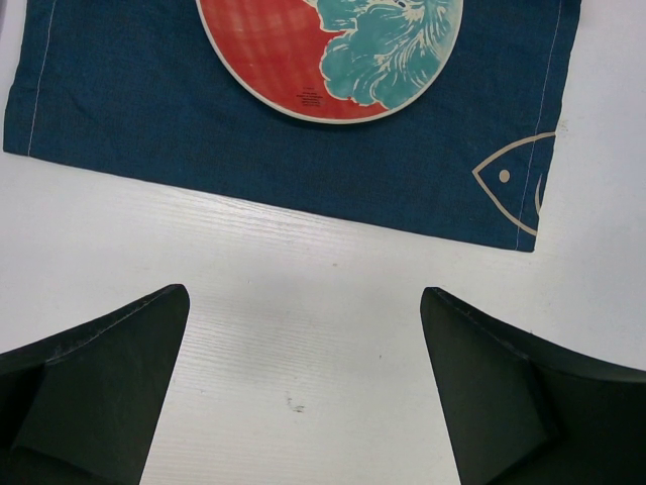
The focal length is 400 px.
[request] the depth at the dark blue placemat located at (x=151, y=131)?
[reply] 316 millimetres
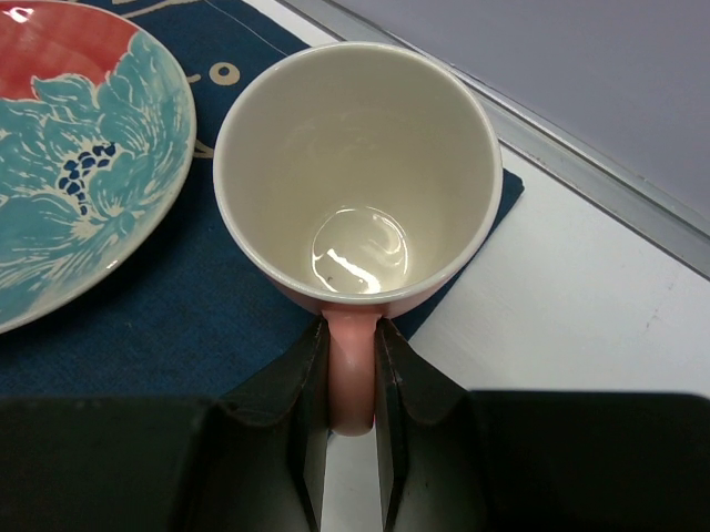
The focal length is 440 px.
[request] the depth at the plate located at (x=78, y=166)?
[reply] 234 millimetres
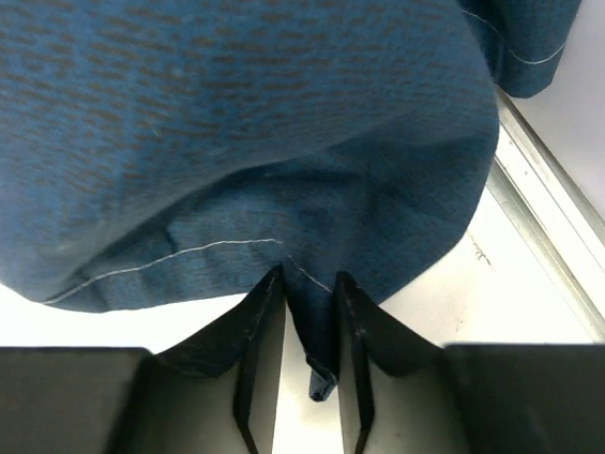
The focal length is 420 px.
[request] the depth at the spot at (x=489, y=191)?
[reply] 156 millimetres
